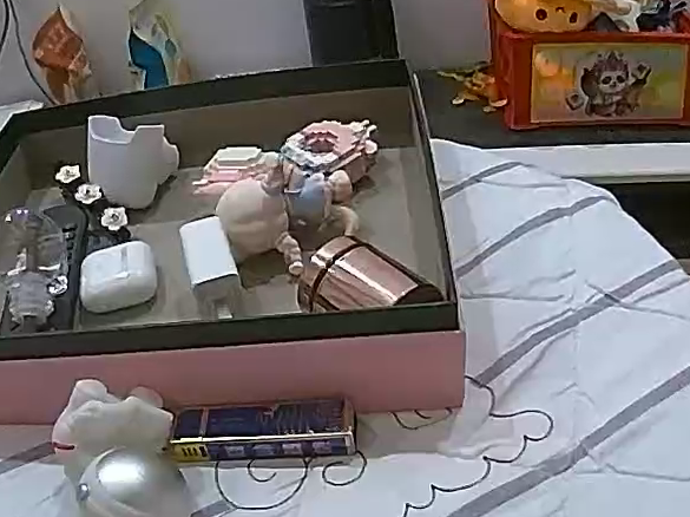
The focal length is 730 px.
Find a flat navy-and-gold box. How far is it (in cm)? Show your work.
Position in the image: (263, 432)
Endpoints: (172, 438), (355, 426)
Size in pixels = sqrt((355 - 172)^2 + (438 - 426)^2) = 183 px
Actual size: about 7.9 cm
Depth = focal length * actual size / size in pixels = 730 * 7.9 / 183 = 31.5 cm
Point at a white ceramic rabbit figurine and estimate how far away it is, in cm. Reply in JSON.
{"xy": [116, 418], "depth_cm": 28.8}
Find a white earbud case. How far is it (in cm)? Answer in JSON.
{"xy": [118, 276], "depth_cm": 38.1}
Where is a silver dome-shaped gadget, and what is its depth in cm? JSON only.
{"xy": [136, 497], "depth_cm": 26.7}
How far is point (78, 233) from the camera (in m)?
0.427
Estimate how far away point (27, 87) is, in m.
1.311
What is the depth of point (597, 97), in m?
0.955
